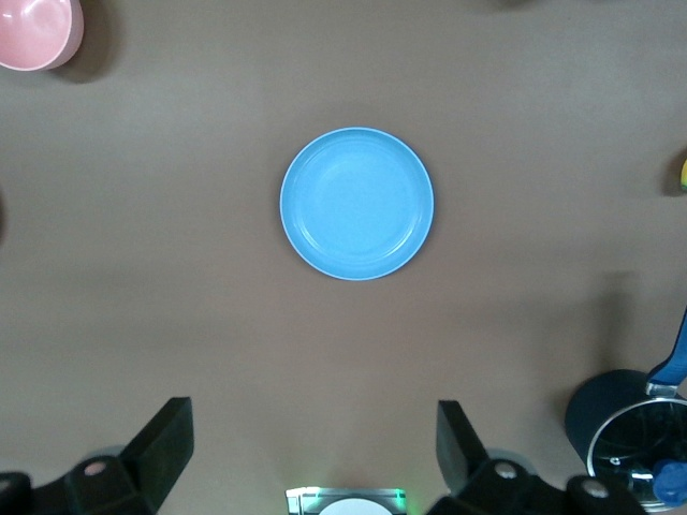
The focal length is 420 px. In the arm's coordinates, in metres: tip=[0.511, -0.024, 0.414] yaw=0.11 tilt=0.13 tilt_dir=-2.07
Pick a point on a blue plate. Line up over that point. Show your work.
Blue plate: at (356, 203)
Going straight down, the gripper lands at: (357, 236)
Error right in the picture ≈ -0.001 m
Error up in the picture ≈ 0.044 m
Picture right, in the arm's axes = (cos(yaw), sin(yaw)) = (cos(0.11), sin(0.11)) = (0.994, 0.110)
Picture up, in the arm's axes = (-sin(yaw), cos(yaw)) = (-0.110, 0.994)
Move = error right × picture right + error up × picture up = -0.001 × (0.994, 0.110) + 0.044 × (-0.110, 0.994) = (-0.006, 0.044) m
New position = tip + move = (0.511, -0.024) + (-0.006, 0.044) = (0.505, 0.020) m
Distance to move = √((-0.006)² + 0.044²) = 0.044 m
Already lined up (within 0.02 m)? 0.044 ≥ 0.02, so no
